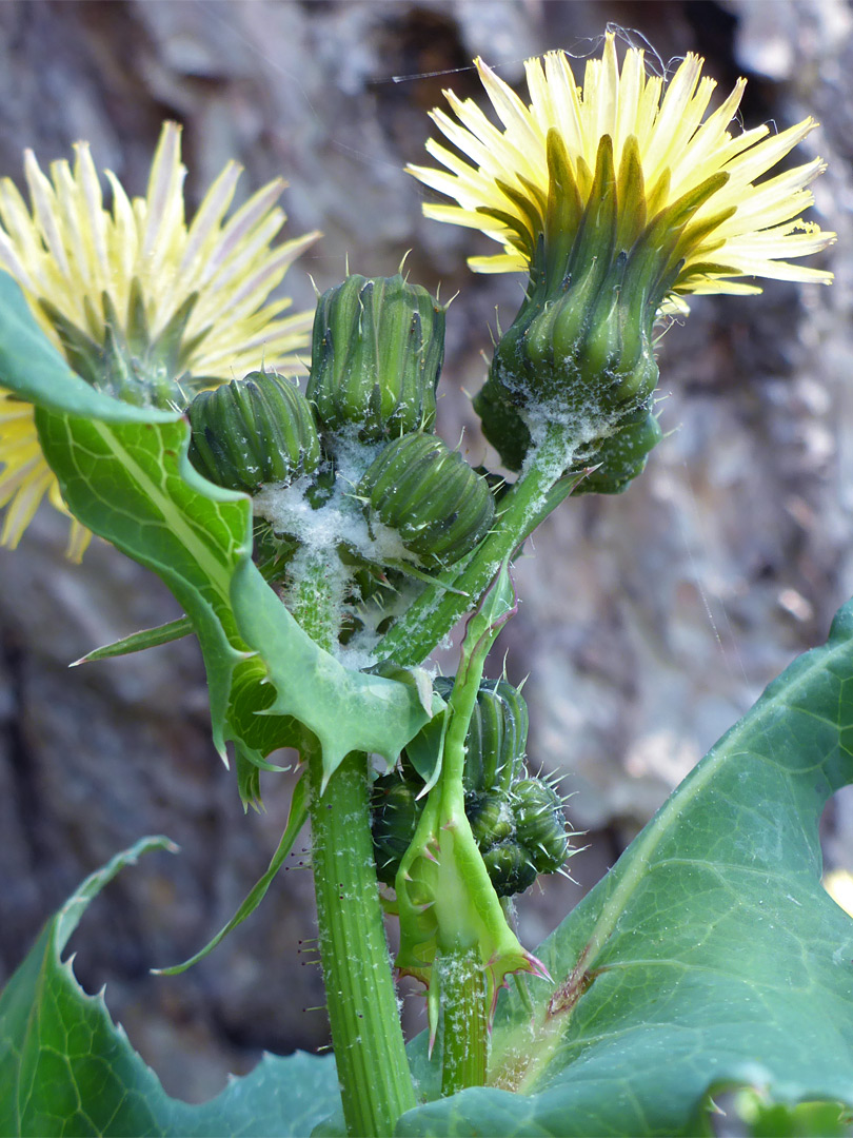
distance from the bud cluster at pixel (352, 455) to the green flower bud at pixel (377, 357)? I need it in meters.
0.006
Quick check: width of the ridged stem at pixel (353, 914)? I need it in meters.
0.003
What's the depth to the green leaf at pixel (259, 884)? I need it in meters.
0.075
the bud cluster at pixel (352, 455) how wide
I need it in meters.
0.015
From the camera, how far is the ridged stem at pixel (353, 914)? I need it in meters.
0.075
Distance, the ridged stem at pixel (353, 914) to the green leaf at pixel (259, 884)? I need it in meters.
0.005
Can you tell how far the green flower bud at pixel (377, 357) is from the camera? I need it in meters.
0.081
